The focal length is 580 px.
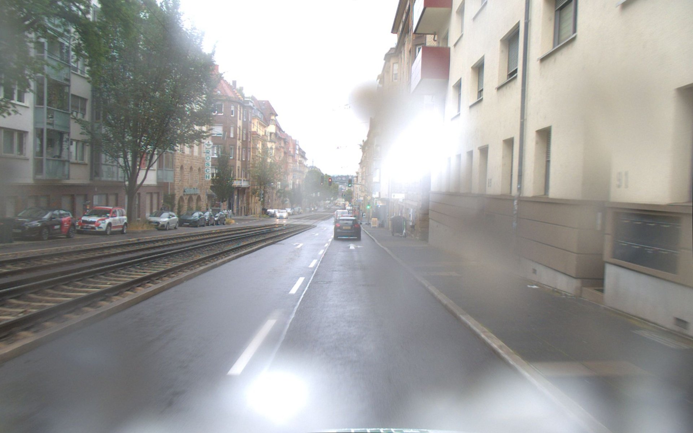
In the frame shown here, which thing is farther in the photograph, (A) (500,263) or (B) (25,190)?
(B) (25,190)

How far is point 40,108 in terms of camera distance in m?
34.3

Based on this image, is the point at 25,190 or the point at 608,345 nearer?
the point at 608,345

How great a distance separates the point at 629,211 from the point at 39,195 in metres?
35.1

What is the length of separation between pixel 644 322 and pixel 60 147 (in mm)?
37509

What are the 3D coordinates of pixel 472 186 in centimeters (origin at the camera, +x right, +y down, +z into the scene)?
(428, -90, 2075)

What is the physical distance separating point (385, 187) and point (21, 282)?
60.4 m

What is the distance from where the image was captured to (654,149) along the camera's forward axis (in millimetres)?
8064

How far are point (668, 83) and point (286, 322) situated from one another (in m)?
6.07

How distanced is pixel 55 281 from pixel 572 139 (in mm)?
10659

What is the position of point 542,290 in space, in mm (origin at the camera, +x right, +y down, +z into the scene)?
(3772, 1460, 11568)

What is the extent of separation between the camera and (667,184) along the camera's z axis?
774 cm

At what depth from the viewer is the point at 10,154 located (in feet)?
106

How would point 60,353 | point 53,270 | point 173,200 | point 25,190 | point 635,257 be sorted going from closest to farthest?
point 60,353
point 635,257
point 53,270
point 25,190
point 173,200

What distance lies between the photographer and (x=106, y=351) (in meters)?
6.48

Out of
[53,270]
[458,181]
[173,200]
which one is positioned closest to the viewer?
[53,270]

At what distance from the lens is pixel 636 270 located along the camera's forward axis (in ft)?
27.5

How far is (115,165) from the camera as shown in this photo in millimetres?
44496

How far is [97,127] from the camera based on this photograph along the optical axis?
38231mm

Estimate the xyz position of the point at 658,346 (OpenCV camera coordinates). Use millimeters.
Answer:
(3462, 1439, 6595)

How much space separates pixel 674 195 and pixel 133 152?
128 ft

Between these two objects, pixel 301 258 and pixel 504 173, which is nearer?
pixel 504 173

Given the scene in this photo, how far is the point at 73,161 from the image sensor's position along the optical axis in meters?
39.6
